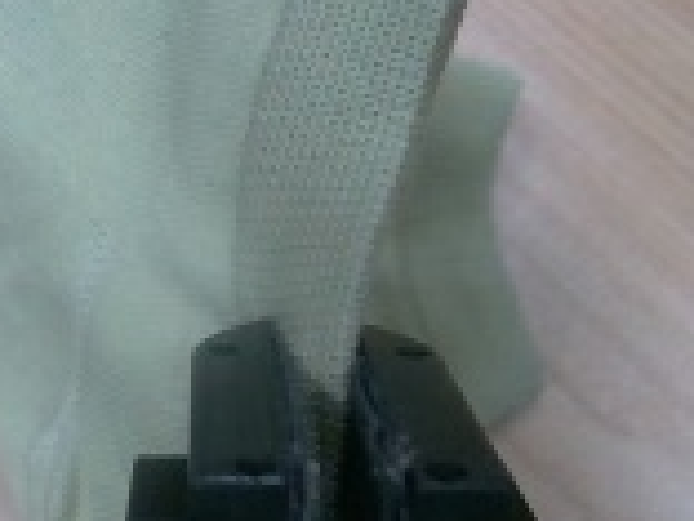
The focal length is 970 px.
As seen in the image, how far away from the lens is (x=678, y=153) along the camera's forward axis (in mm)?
203

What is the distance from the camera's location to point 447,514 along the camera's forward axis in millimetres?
73

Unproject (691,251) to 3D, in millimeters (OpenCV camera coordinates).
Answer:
(65, -1, 198)

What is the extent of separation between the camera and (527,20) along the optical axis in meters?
0.208

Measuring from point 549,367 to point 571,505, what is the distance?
0.085 ft

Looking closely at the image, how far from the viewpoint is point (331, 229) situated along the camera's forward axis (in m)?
0.092

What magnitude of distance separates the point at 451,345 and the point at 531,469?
0.090ft

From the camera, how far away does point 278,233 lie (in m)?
0.094

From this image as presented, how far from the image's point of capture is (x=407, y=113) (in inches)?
3.64

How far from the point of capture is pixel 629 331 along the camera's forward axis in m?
0.192

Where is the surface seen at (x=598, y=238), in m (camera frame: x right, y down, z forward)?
(0.048, -0.004, 0.197)

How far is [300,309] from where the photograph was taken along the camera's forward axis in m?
0.094

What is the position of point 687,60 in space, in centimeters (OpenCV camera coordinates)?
(6.6, -3.9, 20.9)

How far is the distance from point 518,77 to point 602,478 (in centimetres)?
8.0

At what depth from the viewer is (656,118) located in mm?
205
